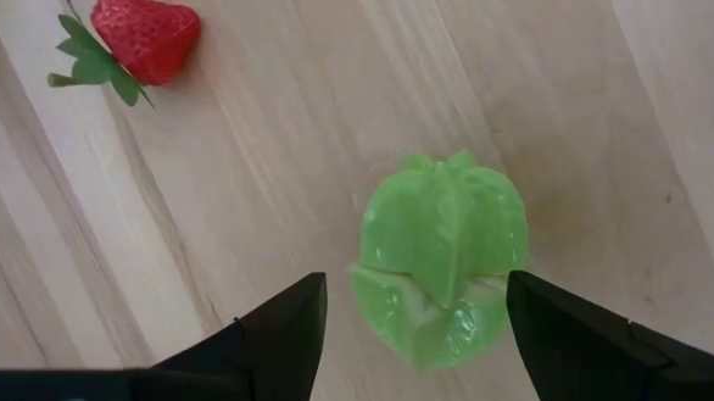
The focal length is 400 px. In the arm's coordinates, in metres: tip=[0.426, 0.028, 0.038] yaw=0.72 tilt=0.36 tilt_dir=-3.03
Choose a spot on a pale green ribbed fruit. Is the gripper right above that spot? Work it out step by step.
Pale green ribbed fruit: pixel (440, 269)
Where the gripper would land: (416, 287)
Offset right in the image ≈ 0.007 m
Offset up in the image ≈ 0.006 m
Image right, in the arm's axes = (cos(yaw), sin(yaw)) = (cos(0.72), sin(0.72)) = (0.752, 0.659)
Image up, in the arm's axes = (-sin(yaw), cos(yaw)) = (-0.659, 0.752)
Move = offset right · image right + offset up · image up = 0.007 · (0.752, 0.659) + 0.006 · (-0.659, 0.752) = (0.001, 0.009) m
Target = tip + move = (0.426, 0.028) + (0.001, 0.009) = (0.427, 0.037) m
Length of the move = √(0.001² + 0.009²) = 0.009 m
Lined up (within 0.02 m)? 0.009 < 0.02, so yes
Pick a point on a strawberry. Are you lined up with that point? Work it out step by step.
Strawberry: pixel (143, 39)
Where the gripper would land: (416, 287)
Offset right in the image ≈ -0.103 m
Offset up in the image ≈ 0.077 m
Image right, in the arm's axes = (cos(yaw), sin(yaw)) = (cos(0.72), sin(0.72)) = (0.752, 0.659)
Image up, in the arm's axes = (-sin(yaw), cos(yaw)) = (-0.659, 0.752)
Move = offset right · image right + offset up · image up = -0.103 · (0.752, 0.659) + 0.077 · (-0.659, 0.752) = (-0.128, -0.010) m
Target = tip + move = (0.426, 0.028) + (-0.128, -0.010) = (0.298, 0.018) m
Length of the move = √((-0.128)² + (-0.010)²) = 0.128 m
Lined up (within 0.02 m)? 0.128 ≥ 0.02, so no
